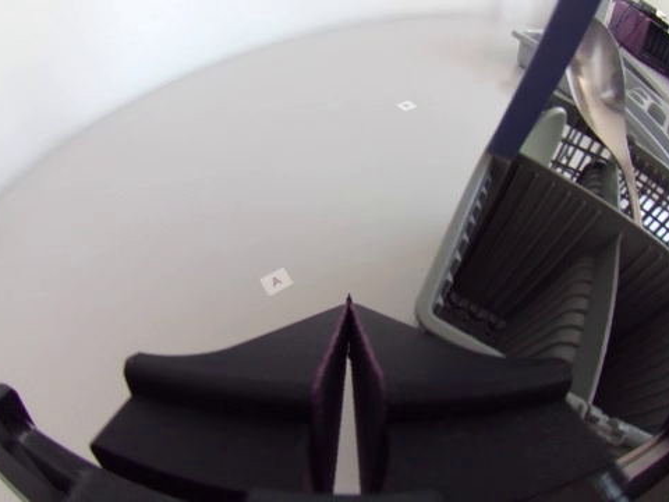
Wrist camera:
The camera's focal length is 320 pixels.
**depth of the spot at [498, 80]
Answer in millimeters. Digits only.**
350

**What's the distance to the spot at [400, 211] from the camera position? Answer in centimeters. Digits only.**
23.2

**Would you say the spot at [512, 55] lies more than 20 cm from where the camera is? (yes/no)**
Yes

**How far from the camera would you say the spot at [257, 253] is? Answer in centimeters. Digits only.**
21.7

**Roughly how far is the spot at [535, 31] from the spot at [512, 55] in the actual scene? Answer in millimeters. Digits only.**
69

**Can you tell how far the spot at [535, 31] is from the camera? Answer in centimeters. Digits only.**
36.3

